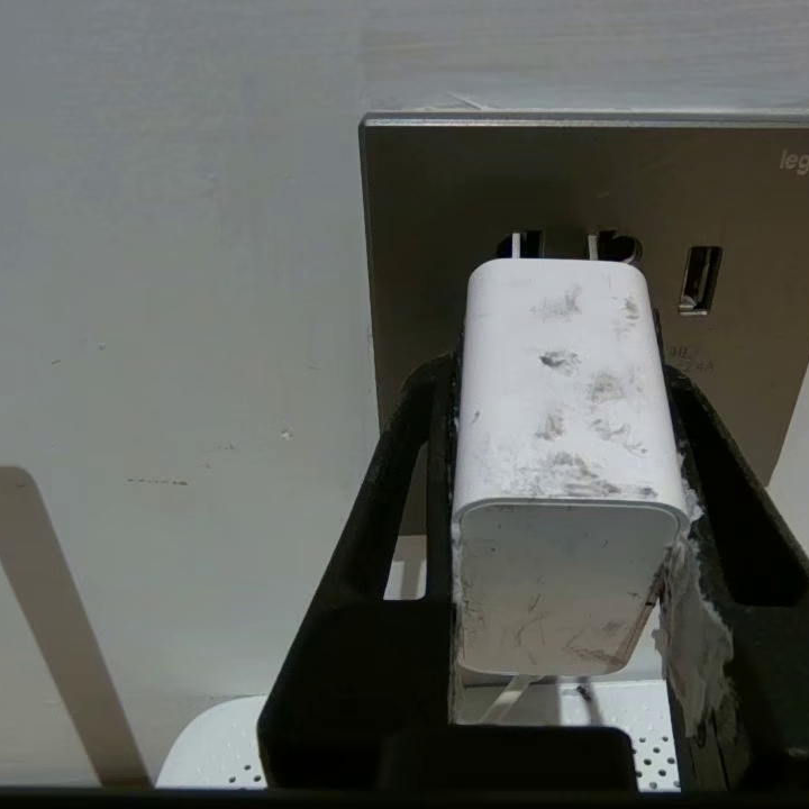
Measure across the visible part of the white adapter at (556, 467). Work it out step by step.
Physical size ≈ 2.9 cm
Opposite edges: (455, 463), (679, 472)
Apparent size = √((679 − 455)² + (472 − 463)²) = 224 px
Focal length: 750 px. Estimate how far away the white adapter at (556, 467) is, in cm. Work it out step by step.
Distance = focal length × physical size ÷ apparent size = 750 × 2.9 ÷ 224 = 9.7 cm
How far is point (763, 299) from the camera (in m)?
0.14
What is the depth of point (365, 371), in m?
0.15
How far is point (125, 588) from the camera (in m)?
0.18
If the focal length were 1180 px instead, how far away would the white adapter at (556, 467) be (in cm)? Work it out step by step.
Distance = focal length × physical size ÷ apparent size = 1180 × 2.9 ÷ 224 = 15.3 cm
